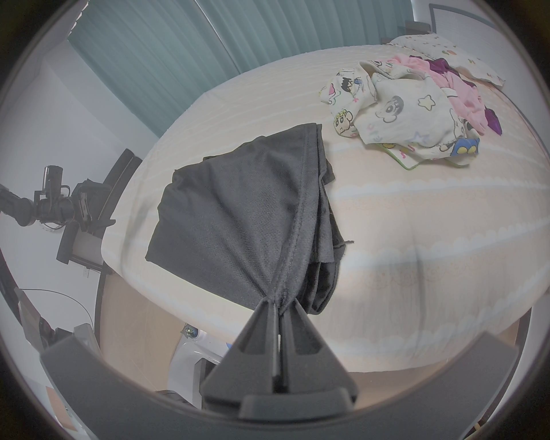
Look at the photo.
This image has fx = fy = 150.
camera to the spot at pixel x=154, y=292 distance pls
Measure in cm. 19.9 centimeters
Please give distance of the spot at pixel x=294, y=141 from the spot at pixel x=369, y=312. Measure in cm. 19.7 centimeters
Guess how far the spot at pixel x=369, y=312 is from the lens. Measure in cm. 9.8 centimeters
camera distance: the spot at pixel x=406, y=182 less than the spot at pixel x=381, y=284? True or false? False
